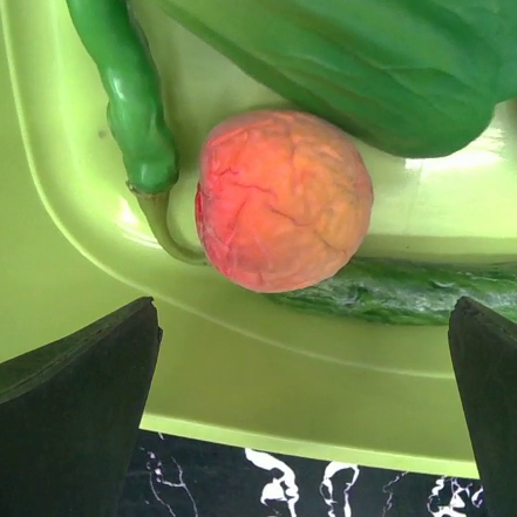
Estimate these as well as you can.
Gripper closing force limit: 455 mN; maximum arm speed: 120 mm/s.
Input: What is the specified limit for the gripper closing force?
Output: 455 mN
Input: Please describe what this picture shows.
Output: The picture shows two dark gripper fingers over a light green tray that holds a wrinkled reddish-orange round fruit and several green vegetable-like items.
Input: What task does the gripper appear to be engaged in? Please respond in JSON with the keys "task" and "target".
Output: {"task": "apparently reaching to pick up an item", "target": "unclear, possibly the wrinkled round fruit"}
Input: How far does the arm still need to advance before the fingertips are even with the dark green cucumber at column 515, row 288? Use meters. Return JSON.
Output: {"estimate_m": 0.035}
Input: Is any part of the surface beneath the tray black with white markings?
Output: Yes, the surface beneath the tray is black with white markings.
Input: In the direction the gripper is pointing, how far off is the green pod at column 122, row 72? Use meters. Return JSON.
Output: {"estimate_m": 0.066}
